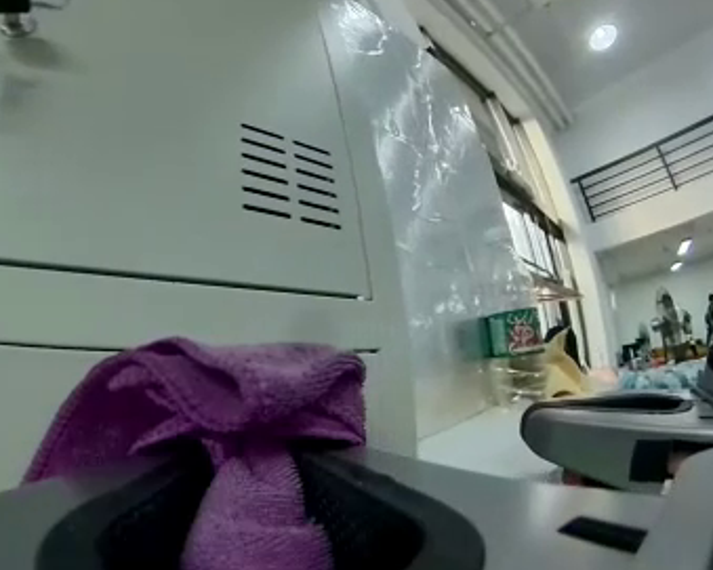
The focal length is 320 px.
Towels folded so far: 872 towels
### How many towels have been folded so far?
So far, 872 towels have been folded.

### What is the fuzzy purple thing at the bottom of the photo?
A towel

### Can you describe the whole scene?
A purple towel is held close to the camera in front of a large pale machine or cabinet with vents. To the right are a shiny plastic-like sheet, windows and a cluttered surface. Farther back is a bright room with ceiling lights and a black railing on an upper level.

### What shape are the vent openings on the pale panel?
They are long, thin slots.

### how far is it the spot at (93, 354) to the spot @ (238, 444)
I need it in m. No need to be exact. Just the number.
0.06

